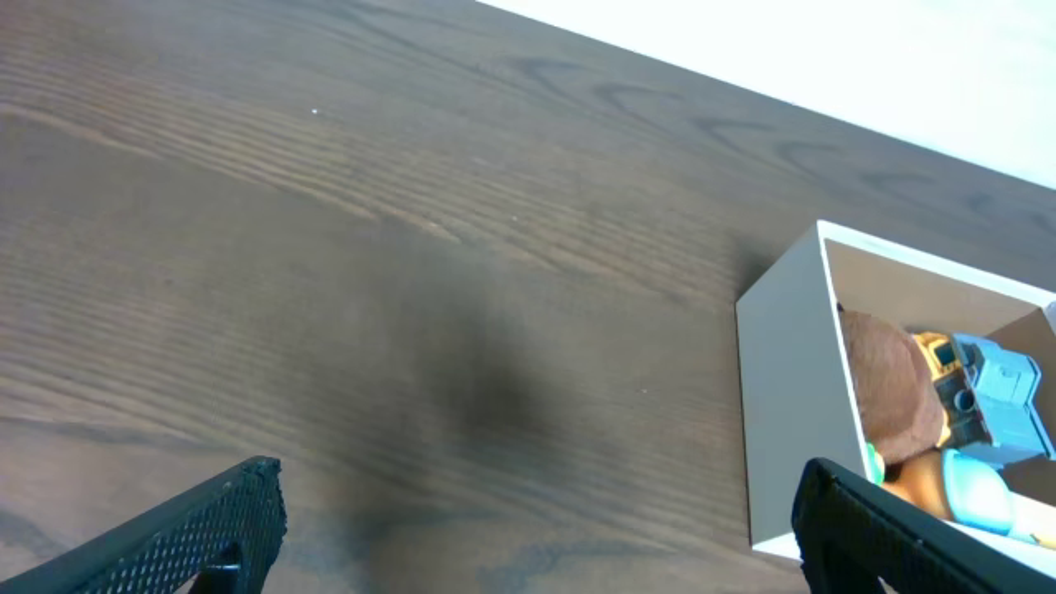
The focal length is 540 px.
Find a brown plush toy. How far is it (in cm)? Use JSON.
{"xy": [900, 406], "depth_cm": 30.2}
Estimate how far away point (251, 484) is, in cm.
8.7
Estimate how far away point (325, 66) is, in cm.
47.1
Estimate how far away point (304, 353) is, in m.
0.323
